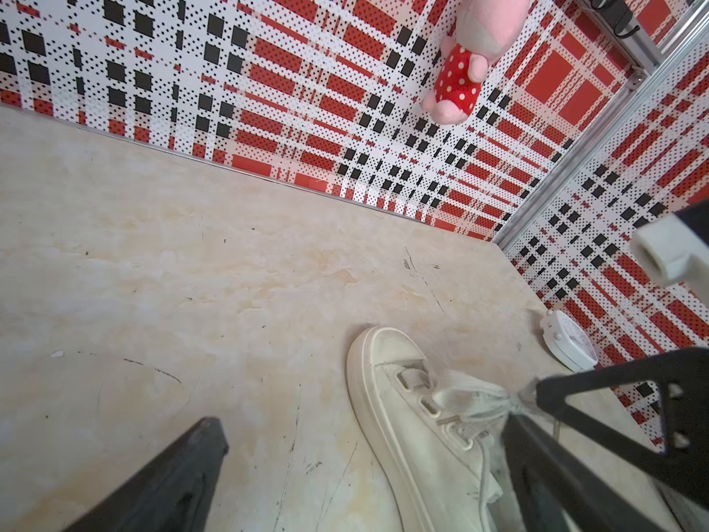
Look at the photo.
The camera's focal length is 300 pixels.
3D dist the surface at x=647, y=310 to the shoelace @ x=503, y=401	0.566 metres
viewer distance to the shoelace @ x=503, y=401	0.220 metres
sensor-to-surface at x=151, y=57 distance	0.416 metres
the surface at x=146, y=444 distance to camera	0.218 metres
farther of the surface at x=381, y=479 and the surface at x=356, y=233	The surface at x=356, y=233
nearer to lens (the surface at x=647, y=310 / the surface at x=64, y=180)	The surface at x=64, y=180
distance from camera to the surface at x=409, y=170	0.652 metres
